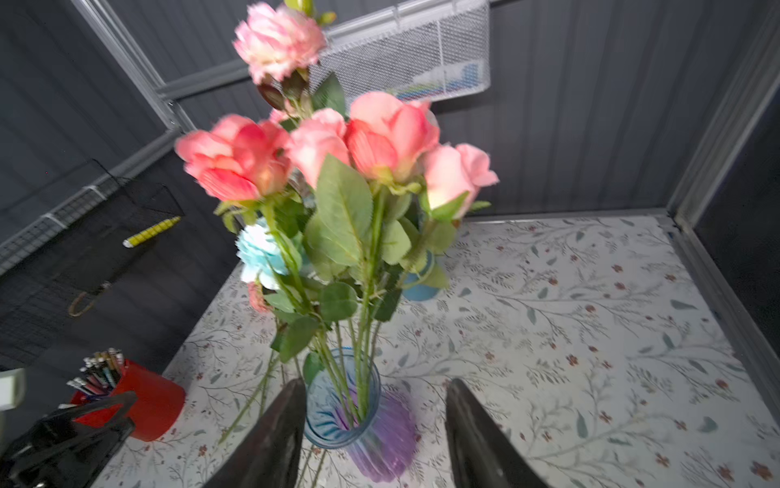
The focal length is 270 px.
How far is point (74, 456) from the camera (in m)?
0.267
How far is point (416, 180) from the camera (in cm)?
20.9
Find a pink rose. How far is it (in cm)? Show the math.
Position in the image: (280, 41)
Opposite edges: (240, 56), (311, 18)
Apparent size = √((311 − 240)² + (56 − 18)²) = 81 px
Physical size ≈ 6.4 cm
Distance = focal length × physical size ÷ apparent size = 270 × 6.4 ÷ 81 = 21.3 cm
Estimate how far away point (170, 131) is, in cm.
75.6
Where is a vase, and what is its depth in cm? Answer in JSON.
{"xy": [378, 443], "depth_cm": 34.9}
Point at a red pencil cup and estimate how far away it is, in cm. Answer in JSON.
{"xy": [155, 410], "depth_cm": 55.7}
